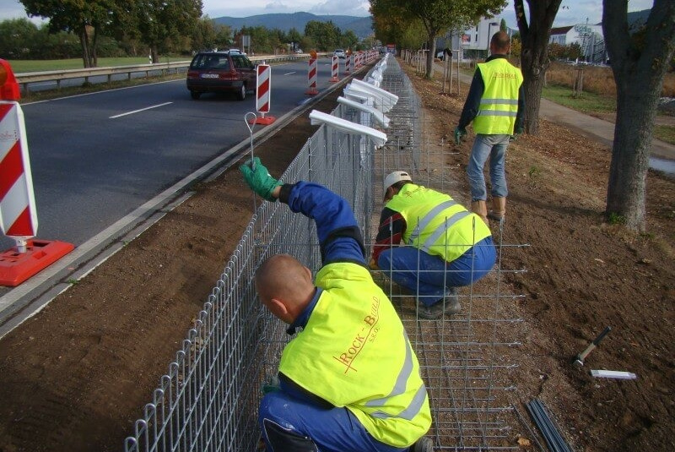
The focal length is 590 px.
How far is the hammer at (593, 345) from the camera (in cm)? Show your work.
Opposite edges: (608, 326), (575, 365)
Real size across the view ~ 35.5 cm
Size in pixels = sqrt((608 - 575)**2 + (365 - 326)**2) = 51 px
Distance from the camera = focal length * real size / size in pixels = 590 * 35.5 / 51 = 410.7 cm
